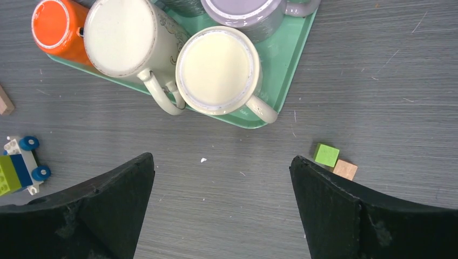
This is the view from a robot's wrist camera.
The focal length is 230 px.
If the handle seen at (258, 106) tows the tan block seen at (344, 169) behind it, which way is the pair heading in the image, right or left?

Left.

Which side edge of the image does the mug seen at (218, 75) manage to be nearer to than the tan block seen at (344, 169), left or right?

Left.

In the camera view, is neither 'the gripper is left of the handle' nor 'the handle is right of the gripper' false?

Yes.

